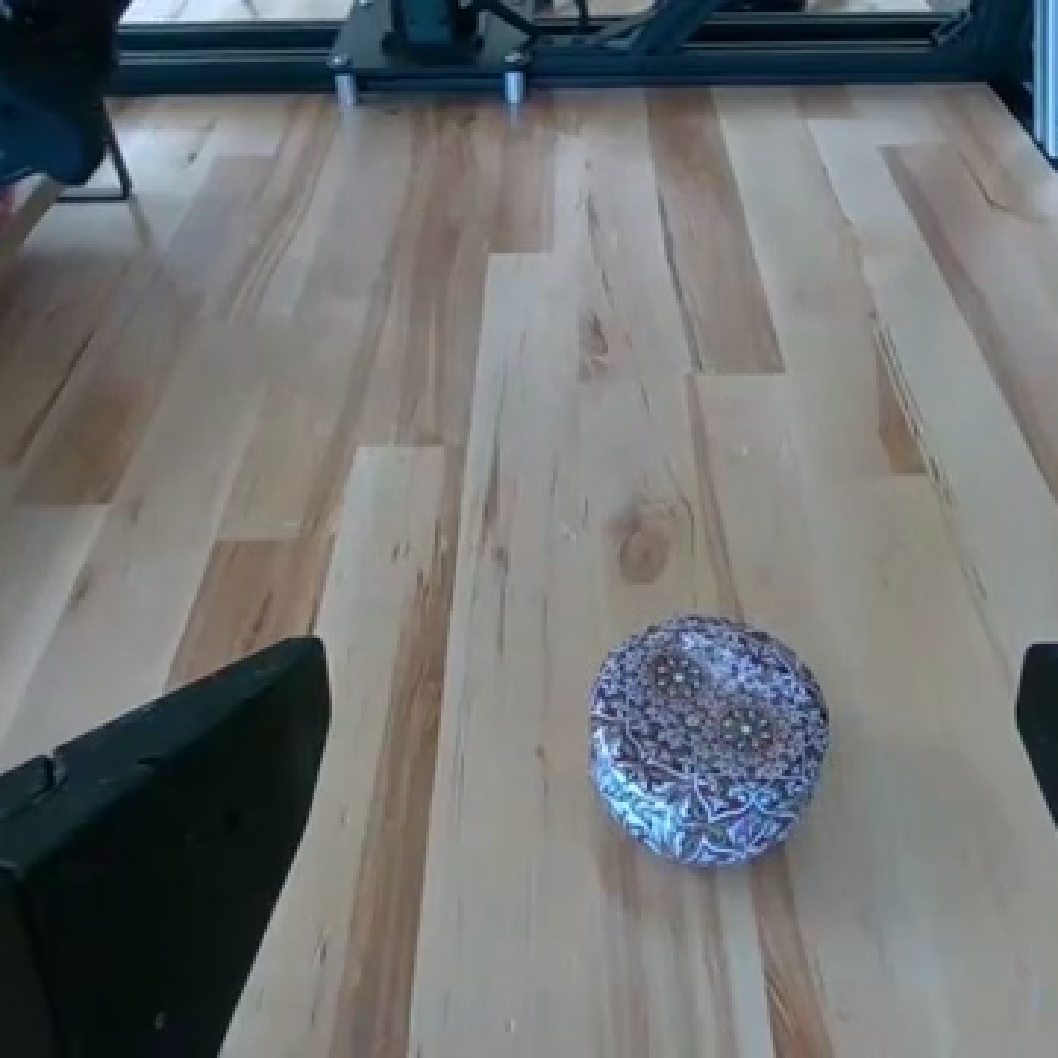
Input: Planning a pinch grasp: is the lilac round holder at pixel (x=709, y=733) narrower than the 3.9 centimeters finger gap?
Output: No
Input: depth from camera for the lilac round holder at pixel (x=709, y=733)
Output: 24.2 centimeters
